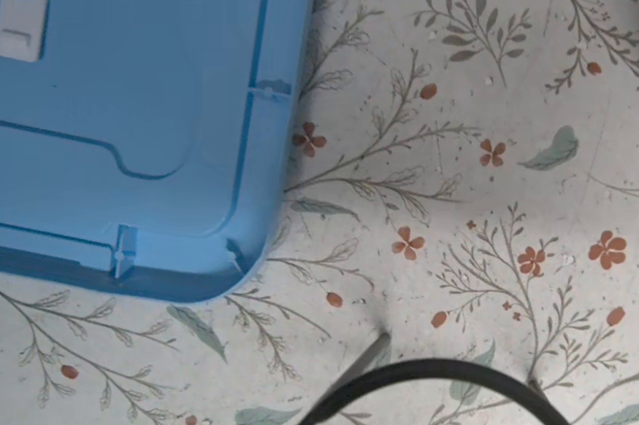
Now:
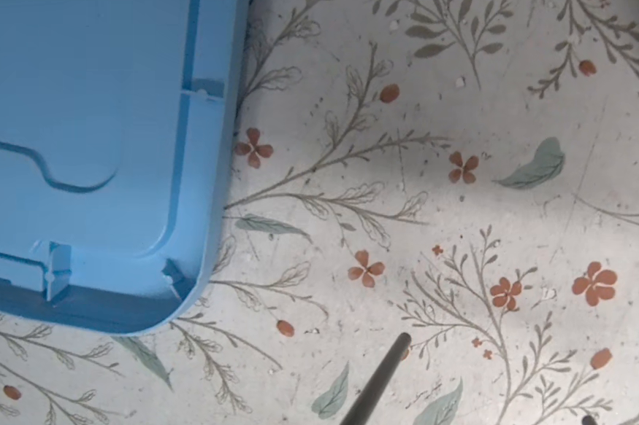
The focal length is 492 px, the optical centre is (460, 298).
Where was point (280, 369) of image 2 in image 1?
[328, 338]
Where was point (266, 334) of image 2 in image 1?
[317, 305]
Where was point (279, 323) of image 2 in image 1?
[328, 295]
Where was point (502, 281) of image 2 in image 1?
[528, 250]
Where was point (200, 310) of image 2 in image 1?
[255, 285]
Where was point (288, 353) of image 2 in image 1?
[336, 323]
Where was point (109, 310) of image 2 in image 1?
[172, 287]
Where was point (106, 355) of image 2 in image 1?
[164, 331]
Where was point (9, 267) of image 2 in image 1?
[78, 249]
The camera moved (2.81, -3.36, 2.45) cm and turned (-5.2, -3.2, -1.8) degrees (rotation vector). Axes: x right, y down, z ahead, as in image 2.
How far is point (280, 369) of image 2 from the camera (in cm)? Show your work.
Match in image 1: (328, 338)
Lens distortion: small
Corrected for the turn = (328, 338) rotated by (5.2, 3.2, 1.8) degrees = (357, 289)
Disparity in y = 289 − 369 = -80 px
Pixels from centre = 289 − 298 = -9 px
Depth = (focal length × move down − pixels from centre × move ahead) ÷ disparity = (492 × (-3.36) − (-9) × 2.45) ÷ (-80) = (-1653.12 − (-22.05)) ÷ (-80) = -1631.07 ÷ (-80) = 20.4 cm
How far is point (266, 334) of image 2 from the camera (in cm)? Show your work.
Match in image 1: (317, 305)
Lens distortion: small
Corrected for the turn = (317, 305) rotated by (5.2, 3.2, 1.8) degrees = (347, 256)
Disparity in x = 347 − 266 = 81 px
Pixels from centre = 347 − 460 = -113 px
Depth = (focal length × move right − pixels from centre × move ahead) ÷ disparity = (492 × 2.81 − (-113) × 2.45) ÷ 81 = (1382.52 − (-276.85)) ÷ 81 = 1659.37 ÷ 81 = 20.5 cm
